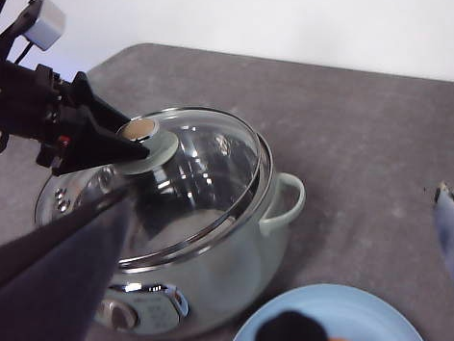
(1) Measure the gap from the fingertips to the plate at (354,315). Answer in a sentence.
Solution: The distance from the fingertips to the plate is 37.8 cm.
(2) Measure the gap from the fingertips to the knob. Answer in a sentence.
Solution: The distance from the fingertips to the knob is 34.3 cm.
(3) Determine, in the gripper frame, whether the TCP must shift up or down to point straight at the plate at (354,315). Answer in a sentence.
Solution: For pointing at the plate at (354,315), the required vertical shift in gripper coordinates is down.
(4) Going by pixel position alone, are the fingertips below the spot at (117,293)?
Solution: No.
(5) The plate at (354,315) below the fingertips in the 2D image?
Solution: Yes.
